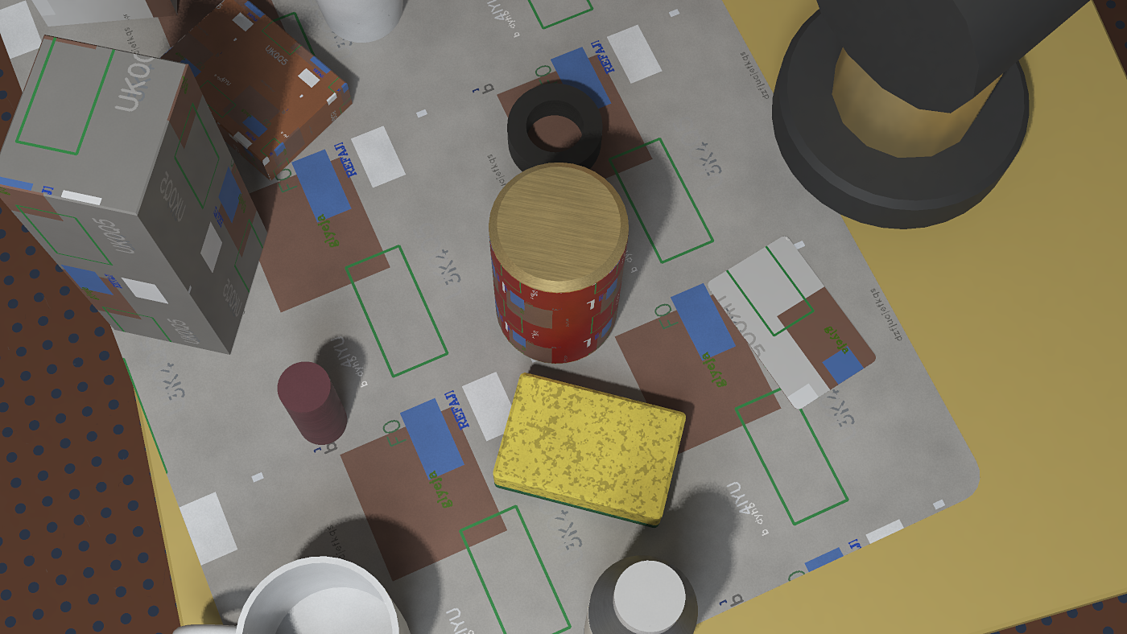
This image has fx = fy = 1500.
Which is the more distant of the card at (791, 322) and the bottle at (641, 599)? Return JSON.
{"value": "card"}
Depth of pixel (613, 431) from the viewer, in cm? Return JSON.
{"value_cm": 76.9}
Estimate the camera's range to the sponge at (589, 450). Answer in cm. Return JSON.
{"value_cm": 76.5}
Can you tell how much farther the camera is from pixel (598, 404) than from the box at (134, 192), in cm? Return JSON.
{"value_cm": 14.9}
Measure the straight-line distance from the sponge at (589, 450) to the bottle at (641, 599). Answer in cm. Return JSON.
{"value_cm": 14.4}
